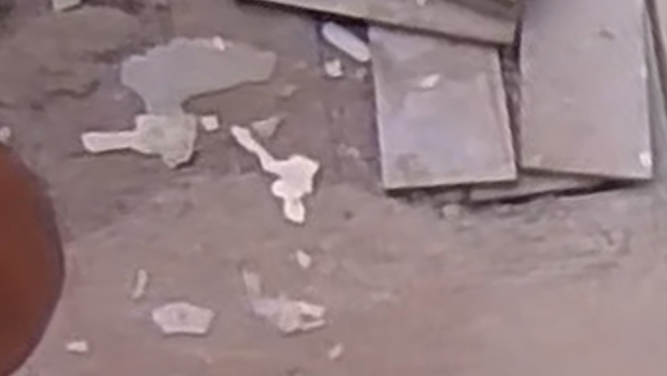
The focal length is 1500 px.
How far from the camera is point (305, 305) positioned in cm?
93.3

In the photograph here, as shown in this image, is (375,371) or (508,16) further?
(508,16)

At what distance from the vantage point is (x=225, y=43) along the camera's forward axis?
104.2cm

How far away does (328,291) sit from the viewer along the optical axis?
3.094 feet

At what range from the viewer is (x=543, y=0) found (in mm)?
1050

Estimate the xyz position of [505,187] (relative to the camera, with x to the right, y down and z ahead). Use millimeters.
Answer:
(111, -1, 982)

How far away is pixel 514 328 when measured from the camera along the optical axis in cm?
94.2

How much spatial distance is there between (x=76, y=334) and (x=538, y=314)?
11.23 inches

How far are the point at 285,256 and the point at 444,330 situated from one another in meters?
0.110

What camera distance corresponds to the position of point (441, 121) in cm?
100.4

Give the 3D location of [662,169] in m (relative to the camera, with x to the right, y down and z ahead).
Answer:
(0.218, -0.012, 1.004)

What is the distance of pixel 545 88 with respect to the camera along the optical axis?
1.024 metres

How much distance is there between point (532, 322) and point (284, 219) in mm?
170

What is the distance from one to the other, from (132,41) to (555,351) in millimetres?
361

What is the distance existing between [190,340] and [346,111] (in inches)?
7.97

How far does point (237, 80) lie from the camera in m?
1.030

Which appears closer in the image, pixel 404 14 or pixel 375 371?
pixel 375 371

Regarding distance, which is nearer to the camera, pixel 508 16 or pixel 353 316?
pixel 353 316

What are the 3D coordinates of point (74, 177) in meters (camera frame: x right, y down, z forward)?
(-0.172, -0.007, 0.993)

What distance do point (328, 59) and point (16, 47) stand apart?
220mm

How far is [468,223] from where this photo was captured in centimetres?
97.6
